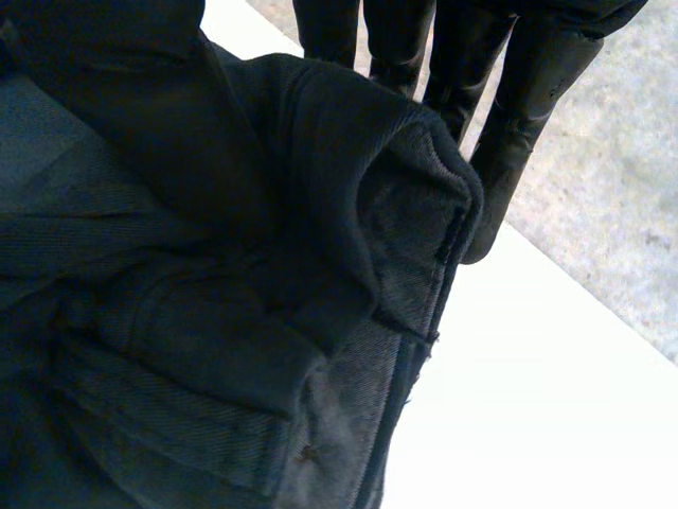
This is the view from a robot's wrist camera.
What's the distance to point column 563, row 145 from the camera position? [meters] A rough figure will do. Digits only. 0.56
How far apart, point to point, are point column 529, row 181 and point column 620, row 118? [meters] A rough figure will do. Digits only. 0.13
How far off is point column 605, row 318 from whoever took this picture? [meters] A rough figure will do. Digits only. 0.56
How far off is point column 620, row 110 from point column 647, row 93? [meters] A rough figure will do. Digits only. 0.03
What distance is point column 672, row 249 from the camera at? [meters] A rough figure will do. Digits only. 0.53
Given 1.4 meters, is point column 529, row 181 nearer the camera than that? yes
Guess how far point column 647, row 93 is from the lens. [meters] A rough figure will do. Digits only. 0.50
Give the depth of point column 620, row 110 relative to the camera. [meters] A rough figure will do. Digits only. 0.52
